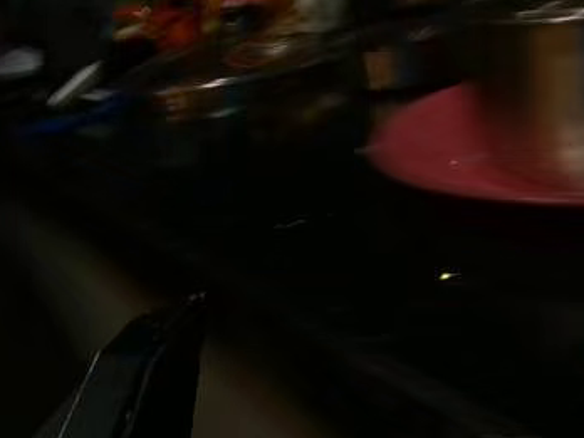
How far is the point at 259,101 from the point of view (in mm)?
586

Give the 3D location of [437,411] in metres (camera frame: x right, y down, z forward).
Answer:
(0.036, 0.048, 0.168)

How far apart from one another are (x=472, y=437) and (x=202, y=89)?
19.09 inches

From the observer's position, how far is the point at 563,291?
0.20m

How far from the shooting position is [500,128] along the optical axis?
0.889ft

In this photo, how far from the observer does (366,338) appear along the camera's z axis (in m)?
0.20

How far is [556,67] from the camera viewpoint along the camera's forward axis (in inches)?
9.40

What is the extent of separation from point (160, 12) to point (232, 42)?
27.7 centimetres

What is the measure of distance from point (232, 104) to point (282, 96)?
0.04 m

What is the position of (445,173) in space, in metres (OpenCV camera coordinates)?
(0.065, -0.020, 0.286)

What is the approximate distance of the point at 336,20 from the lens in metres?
0.82

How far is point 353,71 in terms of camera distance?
536 millimetres

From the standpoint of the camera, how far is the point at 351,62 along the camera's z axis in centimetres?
53.4

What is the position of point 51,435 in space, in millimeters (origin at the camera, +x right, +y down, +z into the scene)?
(-26, 23, 76)

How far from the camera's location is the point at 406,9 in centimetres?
58.5
